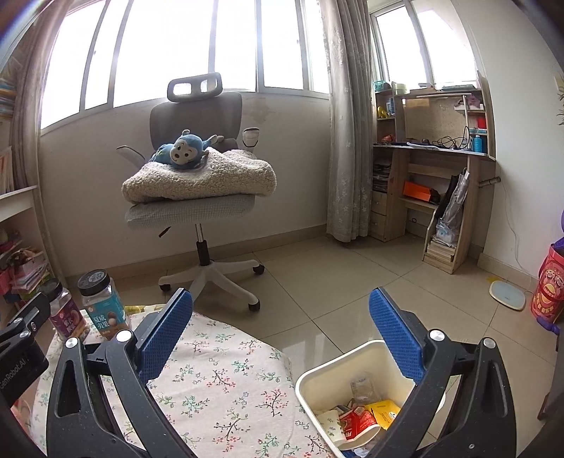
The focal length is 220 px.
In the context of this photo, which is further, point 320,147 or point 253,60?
point 320,147

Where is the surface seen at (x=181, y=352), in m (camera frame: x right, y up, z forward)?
(-0.212, -0.257, 0.372)

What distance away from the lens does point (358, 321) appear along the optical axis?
79.1 cm

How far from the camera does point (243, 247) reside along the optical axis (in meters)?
1.45

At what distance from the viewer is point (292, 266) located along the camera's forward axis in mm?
1259

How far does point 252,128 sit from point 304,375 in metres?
0.78

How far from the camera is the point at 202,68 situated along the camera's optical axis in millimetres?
1037

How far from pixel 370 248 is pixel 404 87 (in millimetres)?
1316

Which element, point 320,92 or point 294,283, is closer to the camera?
point 294,283

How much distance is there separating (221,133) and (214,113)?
13.8 centimetres

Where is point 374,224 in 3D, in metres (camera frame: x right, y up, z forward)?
(0.698, 0.044, 1.541)

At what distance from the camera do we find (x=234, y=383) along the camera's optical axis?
0.31m

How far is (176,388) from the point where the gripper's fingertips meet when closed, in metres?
0.36

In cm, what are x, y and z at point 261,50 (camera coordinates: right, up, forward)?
(-14.2, 121.4, 109.5)

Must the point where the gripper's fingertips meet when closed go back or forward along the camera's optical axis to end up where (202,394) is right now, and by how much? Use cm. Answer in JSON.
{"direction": "forward", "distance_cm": 15.5}

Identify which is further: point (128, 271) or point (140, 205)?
point (128, 271)

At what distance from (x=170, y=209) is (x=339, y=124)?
3.653 ft

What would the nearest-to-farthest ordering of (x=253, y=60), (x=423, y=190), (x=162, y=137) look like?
1. (x=162, y=137)
2. (x=253, y=60)
3. (x=423, y=190)

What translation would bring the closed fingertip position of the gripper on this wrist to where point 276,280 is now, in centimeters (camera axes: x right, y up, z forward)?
(-2.8, -22.9, 99.3)

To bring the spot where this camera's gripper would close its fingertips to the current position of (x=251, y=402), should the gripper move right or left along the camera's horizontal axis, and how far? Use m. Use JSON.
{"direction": "left", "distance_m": 0.052}

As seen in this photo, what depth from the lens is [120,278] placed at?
111.2cm

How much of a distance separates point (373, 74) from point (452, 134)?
952mm

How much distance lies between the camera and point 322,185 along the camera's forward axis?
5.202 ft

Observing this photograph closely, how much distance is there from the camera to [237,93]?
3.212ft

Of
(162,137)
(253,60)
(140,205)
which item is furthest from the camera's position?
(253,60)

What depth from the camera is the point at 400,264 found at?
46.65 inches

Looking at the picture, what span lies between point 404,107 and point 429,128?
0.32 m
